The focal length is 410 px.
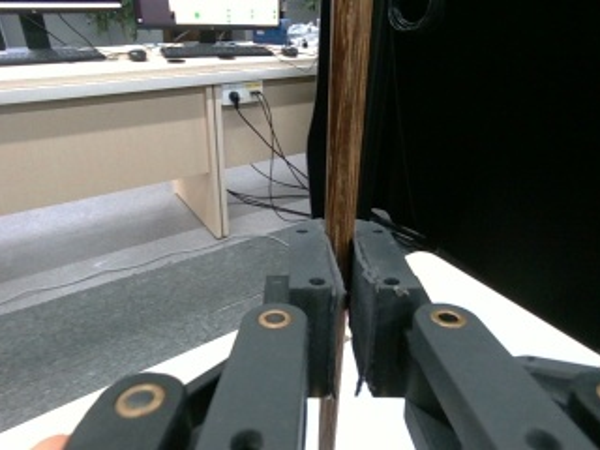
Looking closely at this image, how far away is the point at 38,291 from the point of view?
150.6cm

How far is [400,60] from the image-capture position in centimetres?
135.0

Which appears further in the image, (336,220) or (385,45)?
(385,45)

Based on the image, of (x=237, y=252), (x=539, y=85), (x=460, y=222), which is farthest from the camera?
(x=237, y=252)

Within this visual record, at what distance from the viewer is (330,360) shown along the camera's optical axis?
81 mm

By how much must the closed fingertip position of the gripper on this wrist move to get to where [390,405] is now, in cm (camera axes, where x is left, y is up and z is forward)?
(-7.6, -16.3, 26.8)

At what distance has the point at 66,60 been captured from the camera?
1.41m

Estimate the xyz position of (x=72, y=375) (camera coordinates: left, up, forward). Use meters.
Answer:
(0.665, -0.442, 1.183)

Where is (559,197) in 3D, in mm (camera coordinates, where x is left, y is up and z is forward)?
(-692, 72, 1071)

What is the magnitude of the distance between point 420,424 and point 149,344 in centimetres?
137.1

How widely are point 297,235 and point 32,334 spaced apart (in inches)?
60.63

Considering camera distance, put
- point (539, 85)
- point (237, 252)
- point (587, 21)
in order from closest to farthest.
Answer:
point (587, 21)
point (539, 85)
point (237, 252)

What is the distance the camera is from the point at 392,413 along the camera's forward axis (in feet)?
1.23

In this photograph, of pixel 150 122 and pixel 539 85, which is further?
pixel 150 122

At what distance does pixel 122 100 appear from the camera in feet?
4.43

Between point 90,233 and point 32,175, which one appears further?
point 90,233

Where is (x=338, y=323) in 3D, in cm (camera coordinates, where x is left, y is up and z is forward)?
(-0.8, -2.0, 8.4)

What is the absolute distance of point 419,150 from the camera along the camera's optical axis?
141.2cm

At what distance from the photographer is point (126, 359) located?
4.092ft

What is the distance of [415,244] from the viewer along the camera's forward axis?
1566 mm

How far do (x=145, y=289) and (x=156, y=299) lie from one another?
0.08 metres

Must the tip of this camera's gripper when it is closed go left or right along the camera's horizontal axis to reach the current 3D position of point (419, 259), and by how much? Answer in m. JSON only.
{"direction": "right", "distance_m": 0.173}

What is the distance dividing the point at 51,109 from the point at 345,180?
142.8 centimetres

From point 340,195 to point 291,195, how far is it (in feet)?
7.05

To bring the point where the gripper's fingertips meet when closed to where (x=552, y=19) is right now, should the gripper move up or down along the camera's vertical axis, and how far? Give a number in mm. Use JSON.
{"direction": "up", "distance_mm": 507}

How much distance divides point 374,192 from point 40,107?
1.17 metres

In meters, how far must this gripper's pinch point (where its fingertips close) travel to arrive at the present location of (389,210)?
1.56
